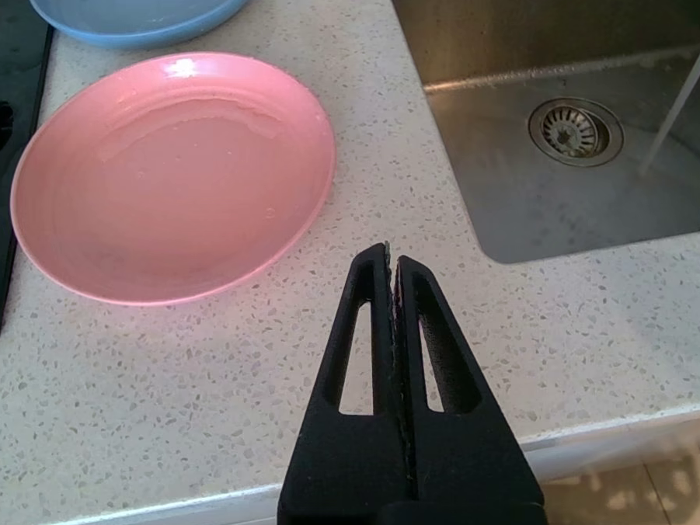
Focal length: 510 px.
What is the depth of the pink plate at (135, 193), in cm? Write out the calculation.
Actual span ≈ 20.5 cm
Edge pixels: (18, 239), (328, 119)
Span in pixels = √((328 - 18)² + (239 - 119)²) = 332 px
Distance from the camera = focal length × actual span / span in pixels = 510 × 20.5 / 332 = 31.5 cm
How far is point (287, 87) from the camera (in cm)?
34.5
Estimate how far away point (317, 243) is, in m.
0.316
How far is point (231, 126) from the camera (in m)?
0.360
